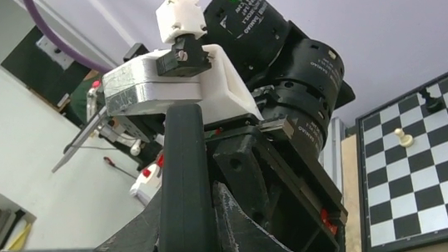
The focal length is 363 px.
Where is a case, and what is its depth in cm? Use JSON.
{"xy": [185, 173], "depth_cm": 9.6}
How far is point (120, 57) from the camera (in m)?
0.88
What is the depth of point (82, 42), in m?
0.82
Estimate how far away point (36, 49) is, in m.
1.17
